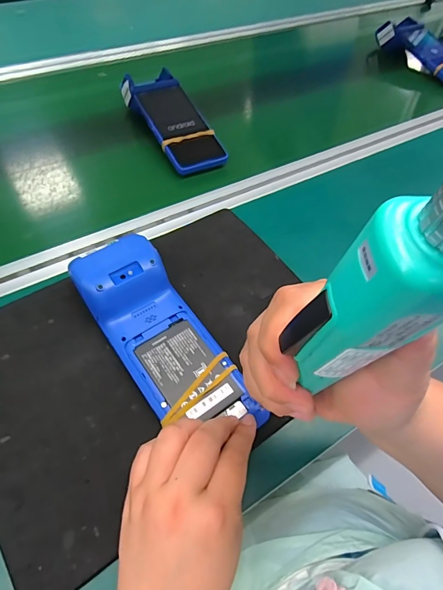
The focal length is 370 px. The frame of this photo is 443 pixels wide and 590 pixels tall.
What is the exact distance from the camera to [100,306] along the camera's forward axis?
337 mm

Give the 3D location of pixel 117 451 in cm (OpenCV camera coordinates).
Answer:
(-8.6, 13.0, 30.5)

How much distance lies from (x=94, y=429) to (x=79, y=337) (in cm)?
9.1

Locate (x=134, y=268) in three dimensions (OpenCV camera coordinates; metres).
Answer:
(-0.081, -0.025, 0.346)

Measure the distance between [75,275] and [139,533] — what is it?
21.9cm

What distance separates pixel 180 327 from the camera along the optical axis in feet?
1.142

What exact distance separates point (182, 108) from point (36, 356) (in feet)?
1.381

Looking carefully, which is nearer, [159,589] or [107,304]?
[159,589]

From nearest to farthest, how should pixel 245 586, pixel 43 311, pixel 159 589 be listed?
pixel 159 589
pixel 245 586
pixel 43 311

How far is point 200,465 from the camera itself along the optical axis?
0.786ft

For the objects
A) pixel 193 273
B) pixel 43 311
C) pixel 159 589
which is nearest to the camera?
pixel 159 589

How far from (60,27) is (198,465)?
3.645ft

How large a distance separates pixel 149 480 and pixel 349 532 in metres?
0.194

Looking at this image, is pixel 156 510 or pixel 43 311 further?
pixel 43 311

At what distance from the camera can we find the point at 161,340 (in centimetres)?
33.9

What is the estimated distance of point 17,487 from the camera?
0.280m

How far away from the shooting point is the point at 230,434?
27.8 centimetres

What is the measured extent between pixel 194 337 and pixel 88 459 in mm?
132

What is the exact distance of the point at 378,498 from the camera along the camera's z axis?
372 millimetres

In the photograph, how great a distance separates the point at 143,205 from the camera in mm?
1599

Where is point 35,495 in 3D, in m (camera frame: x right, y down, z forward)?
(-0.141, 0.151, 0.279)

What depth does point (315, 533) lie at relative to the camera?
316mm

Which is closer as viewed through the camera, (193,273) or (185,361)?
(185,361)
